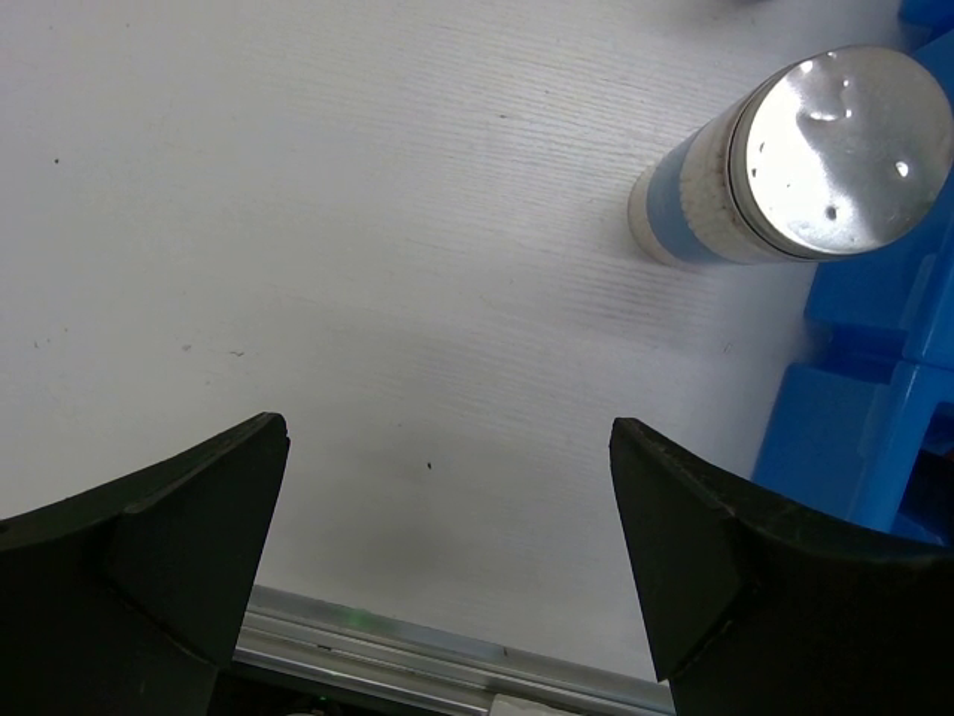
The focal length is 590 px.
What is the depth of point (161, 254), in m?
0.328
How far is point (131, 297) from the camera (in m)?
0.333
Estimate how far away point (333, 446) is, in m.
0.339
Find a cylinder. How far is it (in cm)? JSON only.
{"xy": [826, 163], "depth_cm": 16.1}
